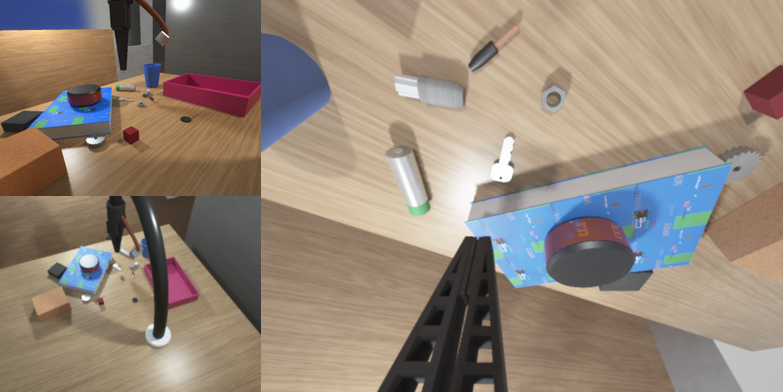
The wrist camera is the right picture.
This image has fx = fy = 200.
Prompt: Which way to the can from the tool tip, left or right? Return JSON.
Response: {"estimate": "right"}

Prompt: how far is the hand from the key at the finger tips
Measure in mm. Return JSON.
Response: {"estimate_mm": 89}

Prompt: Along the approach axis only, how far from the fingertips to the nut? Measure in mm. Return JSON.
Response: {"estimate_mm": 86}

Prompt: How far does the block located at (768, 94) sit from the gripper fingertips? Measure in mm. Return JSON.
Response: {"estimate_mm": 211}

